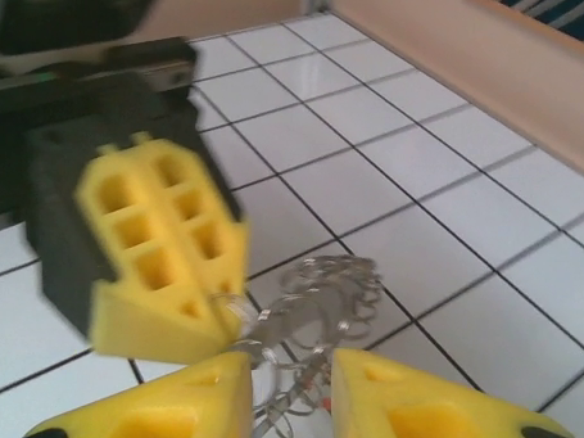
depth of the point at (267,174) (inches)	20.1
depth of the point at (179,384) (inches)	3.1
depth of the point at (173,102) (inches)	7.6
